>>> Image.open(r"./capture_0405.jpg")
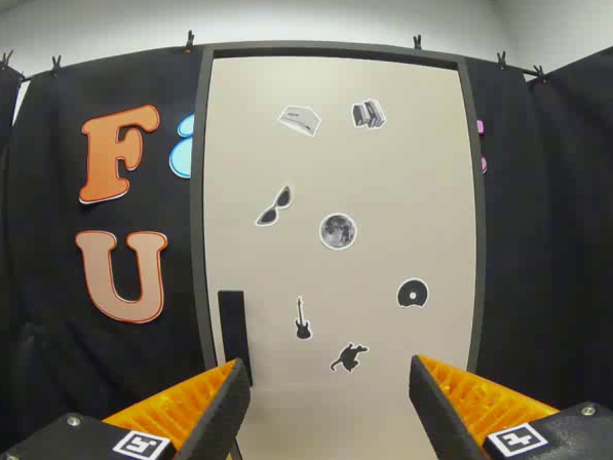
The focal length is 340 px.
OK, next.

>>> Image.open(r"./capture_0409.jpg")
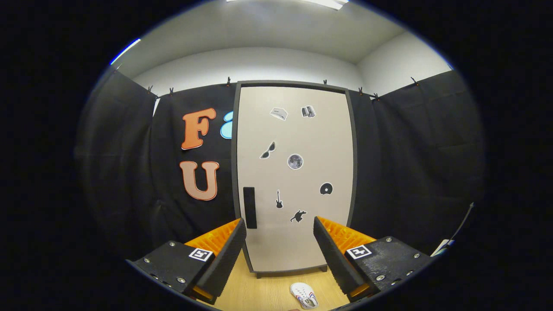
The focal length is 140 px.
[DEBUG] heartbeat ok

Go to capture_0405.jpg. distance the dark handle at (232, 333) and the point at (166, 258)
612 millimetres.
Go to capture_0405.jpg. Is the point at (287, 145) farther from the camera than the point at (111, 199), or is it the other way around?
The point at (111, 199).
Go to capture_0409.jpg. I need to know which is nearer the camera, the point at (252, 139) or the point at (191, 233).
The point at (252, 139).
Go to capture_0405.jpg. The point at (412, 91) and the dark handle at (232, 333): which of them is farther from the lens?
The point at (412, 91).
